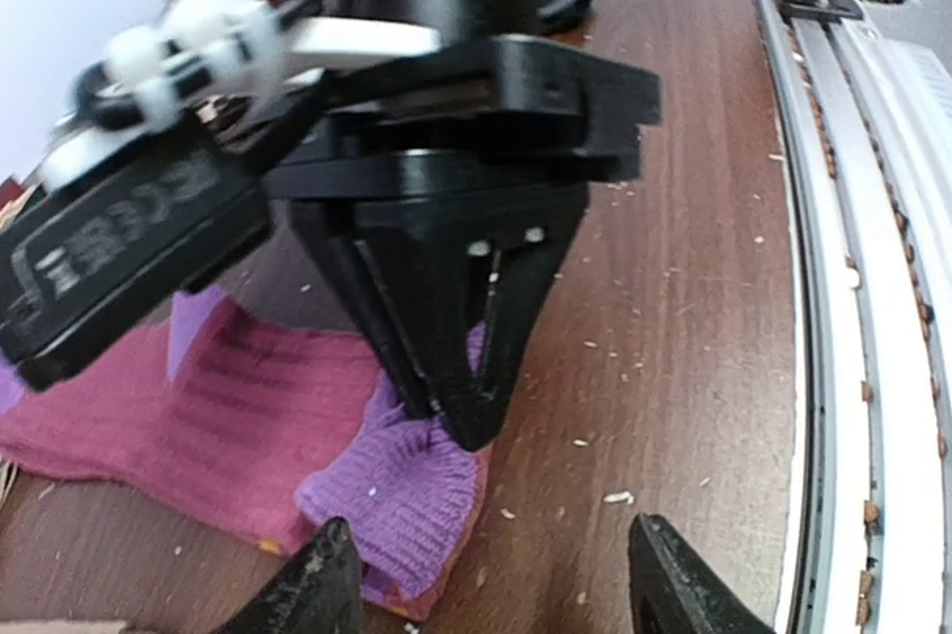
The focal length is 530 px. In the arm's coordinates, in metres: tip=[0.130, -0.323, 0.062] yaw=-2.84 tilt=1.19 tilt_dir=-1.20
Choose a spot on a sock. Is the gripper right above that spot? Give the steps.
Sock: pixel (215, 410)
Spot straight below the gripper: (527, 583)
Error right in the picture ≈ -0.117 m
Error up in the picture ≈ 0.057 m
Picture right, in the arm's axes = (cos(yaw), sin(yaw)) = (cos(-2.84), sin(-2.84)) = (-0.955, -0.297)
Picture up, in the arm's axes = (-sin(yaw), cos(yaw)) = (0.297, -0.955)
Move = error right × picture right + error up × picture up = -0.117 × (-0.955, -0.297) + 0.057 × (0.297, -0.955) = (0.129, -0.020) m
New position = tip + move = (0.130, -0.323) + (0.129, -0.020) = (0.259, -0.343) m
Distance to move = √(0.129² + (-0.020)²) = 0.131 m
Lined up (within 0.02 m)? 0.131 ≥ 0.02, so no
